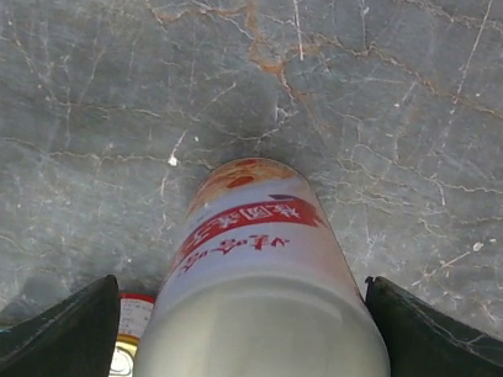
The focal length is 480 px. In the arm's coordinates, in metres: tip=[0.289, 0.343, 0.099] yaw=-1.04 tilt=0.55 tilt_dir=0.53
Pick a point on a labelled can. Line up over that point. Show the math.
Labelled can: pixel (261, 366)
Where the gripper would land: (240, 293)
Error right in the image ~ 0.006 m
Error up in the image ~ -0.002 m
Image right, in the arm's axes = (cos(yaw), sin(yaw)) = (cos(-1.04), sin(-1.04)) = (0.506, -0.862)
Image up, in the arm's axes = (-sin(yaw), cos(yaw)) = (0.862, 0.506)
Move = error right * image right + error up * image up = 0.006 * (0.506, -0.862) + (-0.002) * (0.862, 0.506) = (0.001, -0.006) m
New position = tip + move = (0.289, 0.343) + (0.001, -0.006) = (0.290, 0.337) m
Length of the move = sqrt(0.001**2 + (-0.006)**2) = 0.006 m
Already lined up (within 0.02 m)? 0.006 < 0.02, so yes
